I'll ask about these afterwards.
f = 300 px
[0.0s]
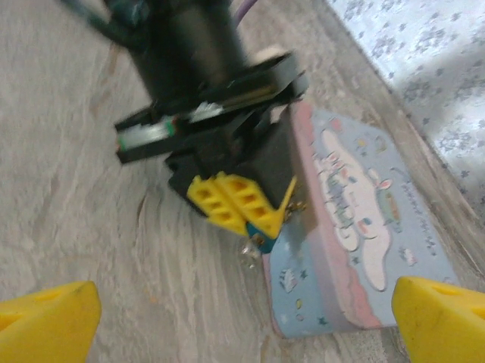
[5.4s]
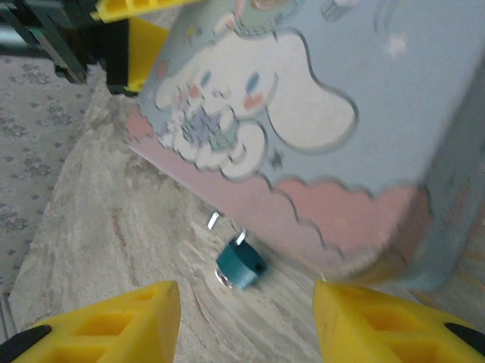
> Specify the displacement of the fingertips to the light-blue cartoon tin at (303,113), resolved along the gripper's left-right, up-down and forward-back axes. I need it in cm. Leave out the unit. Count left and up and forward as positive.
[-1.5, 5.4, 1.2]
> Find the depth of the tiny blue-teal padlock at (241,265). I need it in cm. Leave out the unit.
15.8
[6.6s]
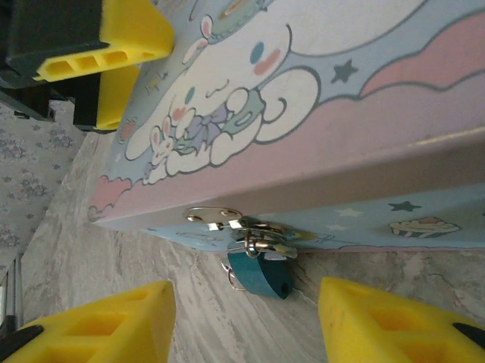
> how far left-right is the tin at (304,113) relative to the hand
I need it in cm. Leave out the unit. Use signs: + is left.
-1.1
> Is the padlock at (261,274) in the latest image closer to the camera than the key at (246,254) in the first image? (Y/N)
Y.
